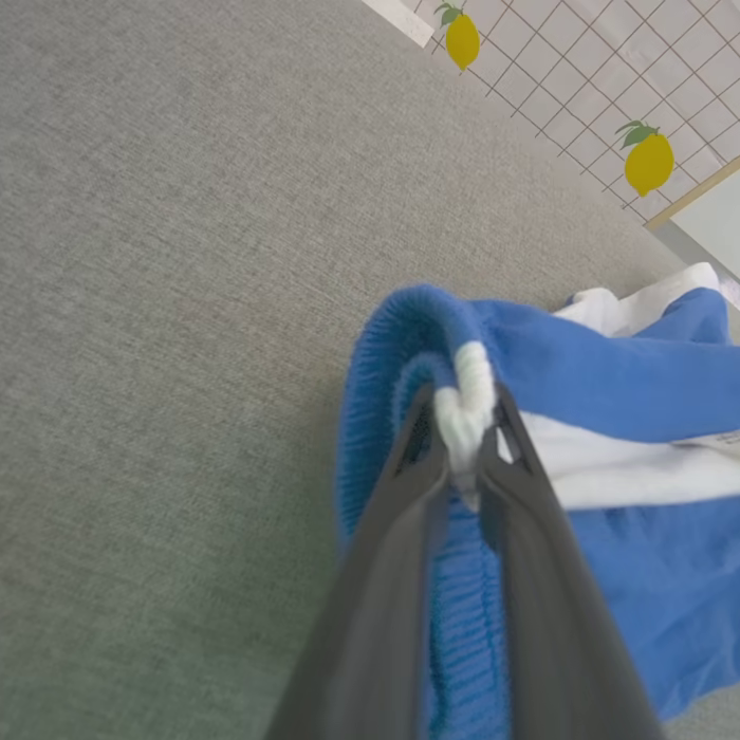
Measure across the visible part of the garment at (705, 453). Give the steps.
Actual span ≈ 18.4 cm
Endpoints: (692, 268), (723, 685)
Apparent span = √((723 - 692)² + (685 - 268)²) = 418 px
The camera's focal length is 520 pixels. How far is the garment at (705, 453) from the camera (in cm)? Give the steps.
Depth = focal length × actual span / apparent span = 520 × 18.4 / 418 = 22.9 cm
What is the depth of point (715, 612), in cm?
19.1
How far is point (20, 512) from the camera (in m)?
0.106
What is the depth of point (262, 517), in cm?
13.0
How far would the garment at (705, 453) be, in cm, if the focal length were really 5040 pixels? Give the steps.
Depth = focal length × actual span / apparent span = 5040 × 18.4 / 418 = 221.9 cm
